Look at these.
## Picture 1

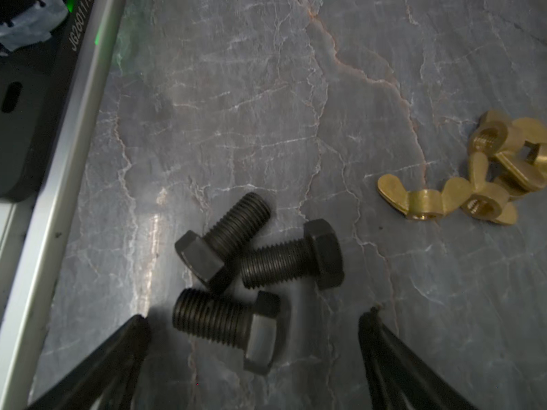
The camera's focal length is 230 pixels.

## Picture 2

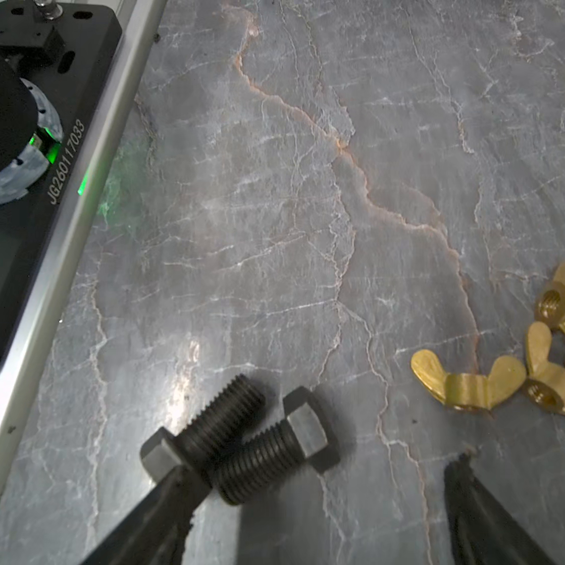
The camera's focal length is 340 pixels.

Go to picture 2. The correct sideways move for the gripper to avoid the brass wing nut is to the left.
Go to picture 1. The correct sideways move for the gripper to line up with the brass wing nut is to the right.
